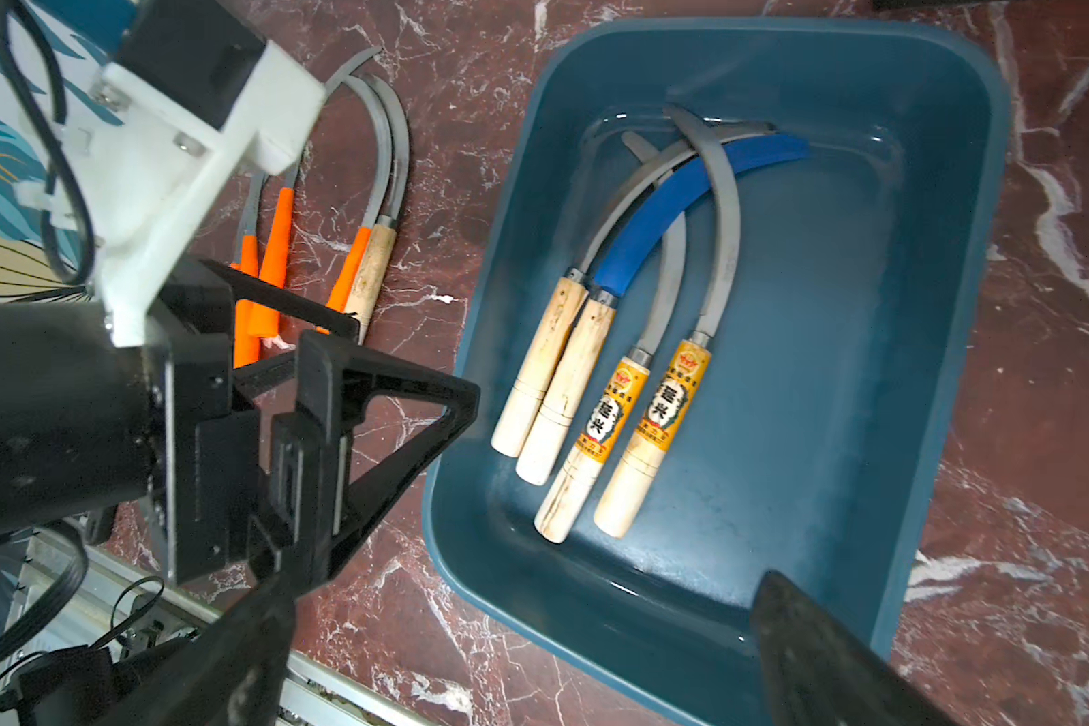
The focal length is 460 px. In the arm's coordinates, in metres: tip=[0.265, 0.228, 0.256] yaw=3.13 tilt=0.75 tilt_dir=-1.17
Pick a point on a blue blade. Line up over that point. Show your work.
Blue blade: pixel (764, 150)
Going straight down, the gripper lands at: (638, 490)
Error right in the image ≈ 0.093 m
Error up in the image ≈ 0.210 m
Image right, in the arm's axes = (cos(yaw), sin(yaw)) = (cos(3.13), sin(3.13)) = (-1.000, 0.012)
Image up, in the arm's axes = (-sin(yaw), cos(yaw)) = (-0.012, -1.000)
Move = error right × image right + error up × image up = 0.093 × (-1.000, 0.012) + 0.210 × (-0.012, -1.000) = (-0.096, -0.209) m
New position = tip + move = (0.265, 0.228) + (-0.096, -0.209) = (0.169, 0.019) m
Length of the move = √((-0.096)² + (-0.209)²) = 0.230 m
Lined up already (within 0.02 m)? 0.230 ≥ 0.02, so no
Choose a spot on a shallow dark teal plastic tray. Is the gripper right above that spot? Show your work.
Shallow dark teal plastic tray: pixel (796, 477)
Going straight down, the gripper lands at: (638, 490)
Error right in the image ≈ 0.094 m
Error up in the image ≈ 0.010 m
Image right, in the arm's axes = (cos(yaw), sin(yaw)) = (cos(3.13), sin(3.13)) = (-1.000, 0.012)
Image up, in the arm's axes = (-sin(yaw), cos(yaw)) = (-0.012, -1.000)
Move = error right × image right + error up × image up = 0.094 × (-1.000, 0.012) + 0.010 × (-0.012, -1.000) = (-0.094, -0.009) m
New position = tip + move = (0.265, 0.228) + (-0.094, -0.009) = (0.171, 0.219) m
Length of the move = √((-0.094)² + (-0.009)²) = 0.094 m
Lined up (within 0.02 m)? 0.094 ≥ 0.02, so no
